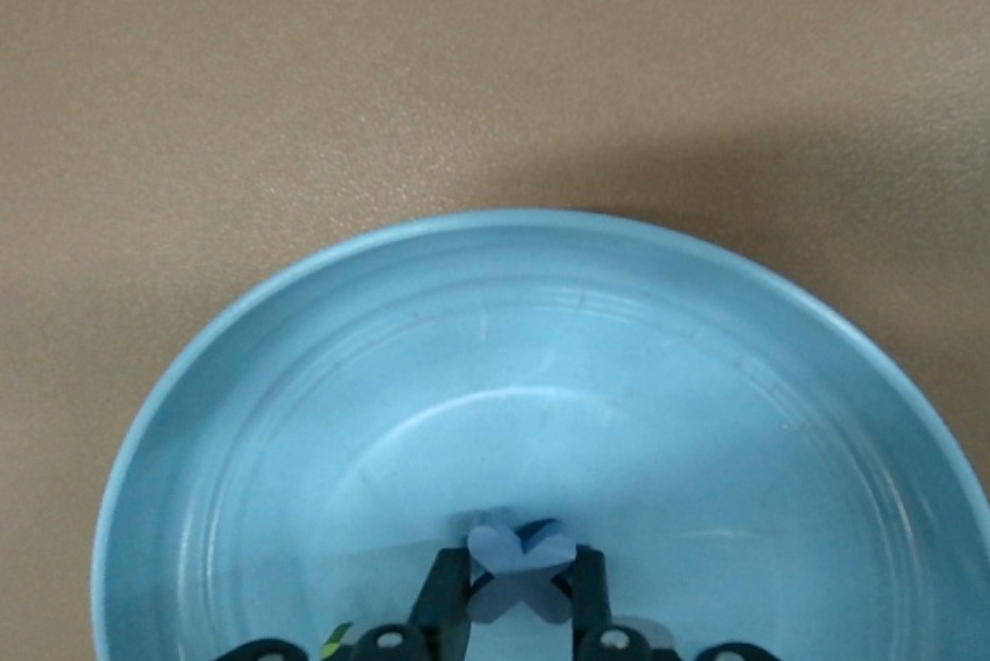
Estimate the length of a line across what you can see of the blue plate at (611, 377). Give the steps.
Physical size ≈ 17.4 cm
Edges: (124, 446), (987, 505)
Size in pixels = √((987 - 124)² + (505 - 446)²) = 865 px
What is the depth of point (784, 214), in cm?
14.5
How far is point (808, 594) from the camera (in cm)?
15.8
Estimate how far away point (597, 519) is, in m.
0.160
